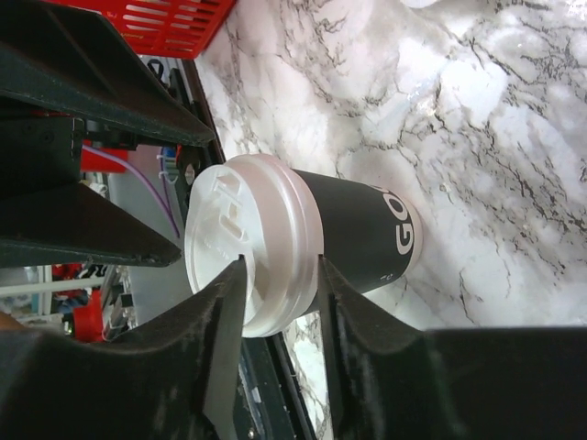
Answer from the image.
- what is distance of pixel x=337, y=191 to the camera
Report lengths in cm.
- 18.6 centimetres
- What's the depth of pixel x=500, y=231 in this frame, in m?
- 0.189 metres
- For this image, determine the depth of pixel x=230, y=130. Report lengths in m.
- 0.430 metres
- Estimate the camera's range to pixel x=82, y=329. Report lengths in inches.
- 39.7 inches
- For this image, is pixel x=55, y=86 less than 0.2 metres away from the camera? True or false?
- true
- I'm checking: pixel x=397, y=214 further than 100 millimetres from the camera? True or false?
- true
